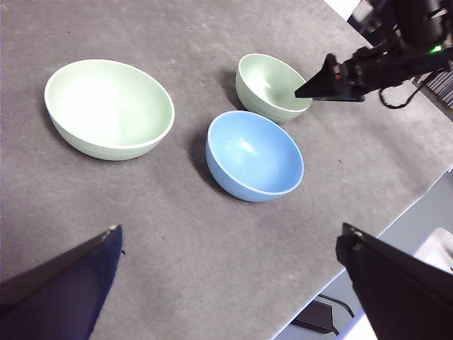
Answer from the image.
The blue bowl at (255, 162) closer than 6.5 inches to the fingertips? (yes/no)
no
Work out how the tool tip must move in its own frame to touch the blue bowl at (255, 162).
right 1.4 inches, then down 3.2 inches, then forward 12.8 inches
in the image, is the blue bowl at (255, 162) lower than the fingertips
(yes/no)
no
